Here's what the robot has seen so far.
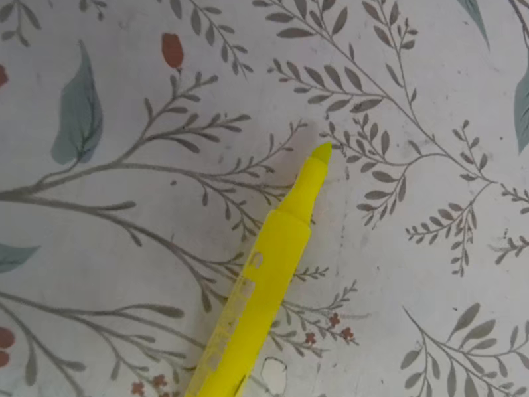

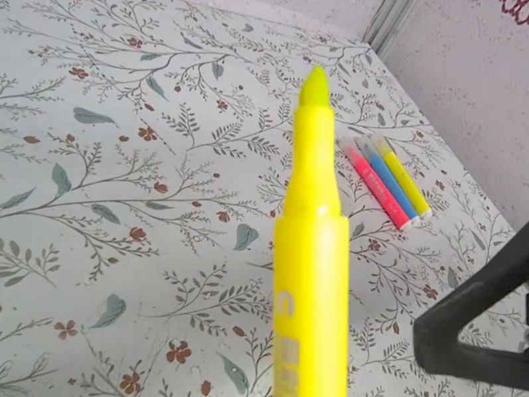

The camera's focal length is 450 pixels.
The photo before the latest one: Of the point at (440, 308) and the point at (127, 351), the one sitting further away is the point at (440, 308).
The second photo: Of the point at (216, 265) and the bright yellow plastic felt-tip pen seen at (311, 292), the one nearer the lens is the bright yellow plastic felt-tip pen seen at (311, 292).
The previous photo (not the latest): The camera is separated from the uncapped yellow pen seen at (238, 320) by 13.1 centimeters.
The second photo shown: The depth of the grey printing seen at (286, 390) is 8.3 centimeters.
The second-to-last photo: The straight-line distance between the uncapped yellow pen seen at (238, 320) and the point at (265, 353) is 2.1 centimeters.
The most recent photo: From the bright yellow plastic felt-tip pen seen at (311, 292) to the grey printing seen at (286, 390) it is 1.9 centimeters.
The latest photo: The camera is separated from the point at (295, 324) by 8.3 centimeters.
